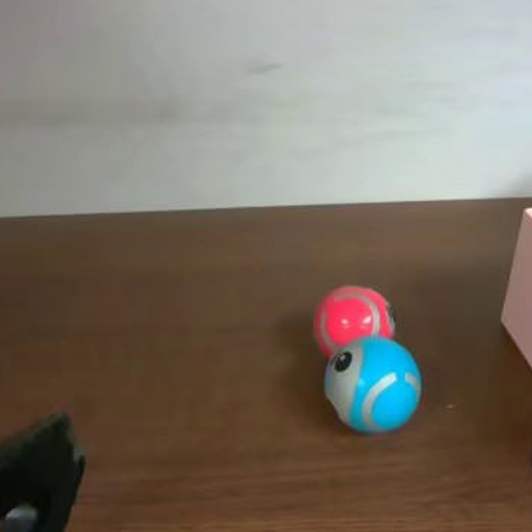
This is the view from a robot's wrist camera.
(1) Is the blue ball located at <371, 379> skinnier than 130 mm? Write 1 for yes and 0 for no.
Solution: 1
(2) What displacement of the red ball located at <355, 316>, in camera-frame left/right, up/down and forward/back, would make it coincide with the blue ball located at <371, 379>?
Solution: 5 mm right; 30 mm down; 53 mm back
